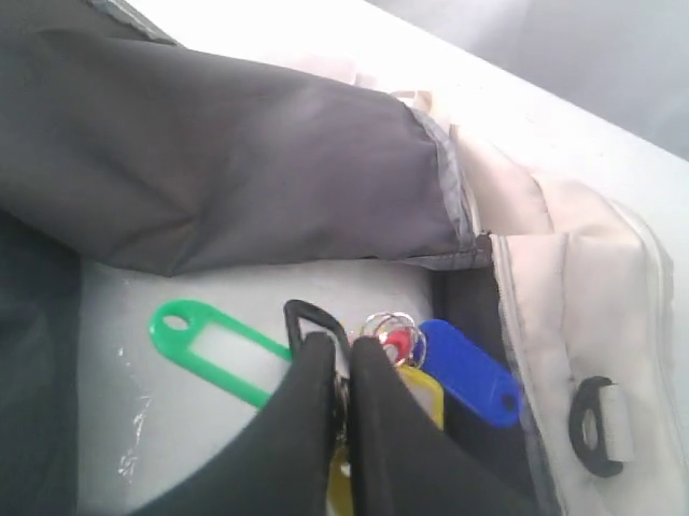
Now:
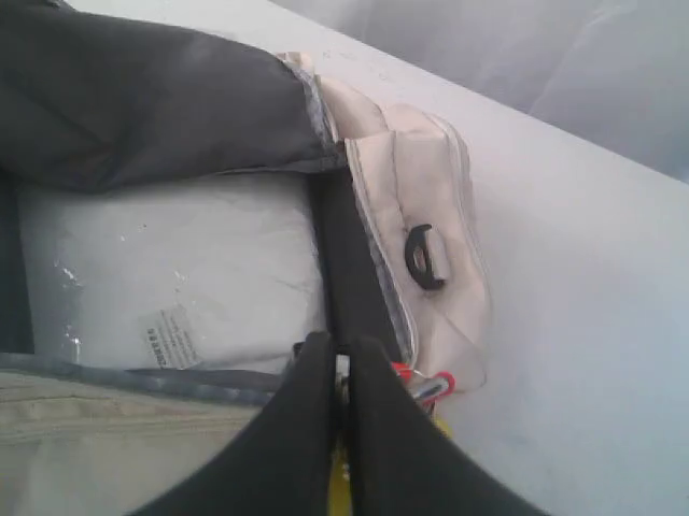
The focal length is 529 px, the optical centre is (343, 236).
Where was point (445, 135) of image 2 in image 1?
[640, 244]
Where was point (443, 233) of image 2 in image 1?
[627, 394]
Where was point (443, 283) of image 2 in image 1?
[621, 467]
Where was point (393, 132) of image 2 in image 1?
[564, 235]
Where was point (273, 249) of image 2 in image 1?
hidden
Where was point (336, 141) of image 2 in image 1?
[477, 233]
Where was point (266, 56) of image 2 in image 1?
[392, 108]
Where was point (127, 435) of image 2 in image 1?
out of view
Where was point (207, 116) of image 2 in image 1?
[311, 191]
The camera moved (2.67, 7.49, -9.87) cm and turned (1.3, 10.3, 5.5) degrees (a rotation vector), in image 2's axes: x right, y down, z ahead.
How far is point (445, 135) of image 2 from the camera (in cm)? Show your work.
Match in image 1: (640, 244)
Lens distortion: small
Without the rotation = (640, 244) rotated by (-1.3, -10.3, -5.5) degrees = (525, 233)
Shift in y = 233 - 135 = 98 px
Pixels from centre = 233 - 236 = -3 px
Depth = (focal length · move down - pixels from centre · move ahead) / shift = (529 · 7.49 - (-3) · (-9.87)) / 98 = (3962.21 - 29.61) / 98 = 3932.6 / 98 = 40.1 cm
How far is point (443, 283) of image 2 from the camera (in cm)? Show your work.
Match in image 1: (621, 467)
Lens distortion: small
Without the rotation = (621, 467) rotated by (-1.3, -10.3, -5.5) degrees = (530, 442)
Shift in y = 442 - 283 = 159 px
Pixels from centre = 442 - 236 = 206 px
Depth = (focal length · move down - pixels from centre · move ahead) / shift = (529 · 7.49 - 206 · (-9.87)) / 159 = (3962.21 - (-2033.22)) / 159 = 5995.43 / 159 = 37.7 cm
